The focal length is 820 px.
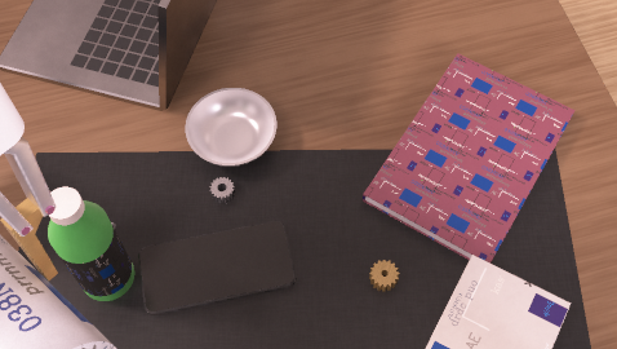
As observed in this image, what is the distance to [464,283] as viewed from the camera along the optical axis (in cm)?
77.9

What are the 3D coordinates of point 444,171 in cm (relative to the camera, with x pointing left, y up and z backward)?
(-14.7, 0.3, -87.8)

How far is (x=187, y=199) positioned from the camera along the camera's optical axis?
0.88 meters

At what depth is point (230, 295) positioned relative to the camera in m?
0.82

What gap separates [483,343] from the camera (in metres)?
0.75

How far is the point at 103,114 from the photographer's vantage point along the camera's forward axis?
0.94 m

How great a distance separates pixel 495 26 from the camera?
0.99 metres

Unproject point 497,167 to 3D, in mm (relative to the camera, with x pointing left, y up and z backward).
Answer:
(-205, 8, -880)

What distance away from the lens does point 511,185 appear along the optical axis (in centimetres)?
86.9

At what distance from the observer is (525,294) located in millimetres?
774

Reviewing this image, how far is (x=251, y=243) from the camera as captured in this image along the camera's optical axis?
850 millimetres

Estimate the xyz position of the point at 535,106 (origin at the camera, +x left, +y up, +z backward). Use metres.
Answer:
(-0.257, 0.077, -0.916)

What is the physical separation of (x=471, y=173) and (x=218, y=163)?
0.891 feet
